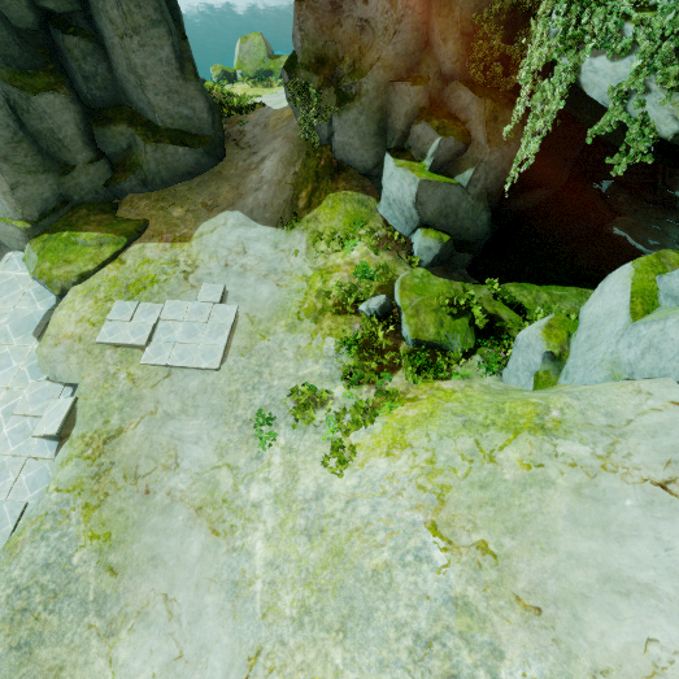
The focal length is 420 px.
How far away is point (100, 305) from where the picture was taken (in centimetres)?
1385

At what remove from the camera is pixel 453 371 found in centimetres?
1144

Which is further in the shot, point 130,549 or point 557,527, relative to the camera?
point 130,549

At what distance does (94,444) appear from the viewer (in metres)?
11.4

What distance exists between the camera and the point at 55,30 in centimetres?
1448

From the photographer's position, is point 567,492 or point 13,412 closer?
point 567,492

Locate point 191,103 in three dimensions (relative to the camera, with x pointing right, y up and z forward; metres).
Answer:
(-5.94, 9.54, 16.24)

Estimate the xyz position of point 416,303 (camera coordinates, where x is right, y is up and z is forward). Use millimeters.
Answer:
(2262, 1104, 12134)

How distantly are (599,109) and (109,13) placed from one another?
51.2 feet

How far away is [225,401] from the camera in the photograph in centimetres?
1195

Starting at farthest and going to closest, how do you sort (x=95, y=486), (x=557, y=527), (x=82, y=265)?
(x=82, y=265) → (x=95, y=486) → (x=557, y=527)

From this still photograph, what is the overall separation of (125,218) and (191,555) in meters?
12.5

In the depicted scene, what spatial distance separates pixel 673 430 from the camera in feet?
18.6

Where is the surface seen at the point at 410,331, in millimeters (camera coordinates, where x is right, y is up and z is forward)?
(2041, 257, 11790)

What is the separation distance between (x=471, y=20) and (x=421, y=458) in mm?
11118

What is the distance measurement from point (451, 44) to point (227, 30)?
80929 mm

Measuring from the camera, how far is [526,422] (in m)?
6.82

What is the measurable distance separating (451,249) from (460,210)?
1261 millimetres

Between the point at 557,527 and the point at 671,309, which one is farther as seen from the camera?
the point at 671,309

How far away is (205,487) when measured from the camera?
1062 cm

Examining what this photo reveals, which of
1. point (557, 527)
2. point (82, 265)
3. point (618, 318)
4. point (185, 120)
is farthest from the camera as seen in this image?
point (185, 120)

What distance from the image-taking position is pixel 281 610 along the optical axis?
26.7 feet

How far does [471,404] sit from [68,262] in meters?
14.2
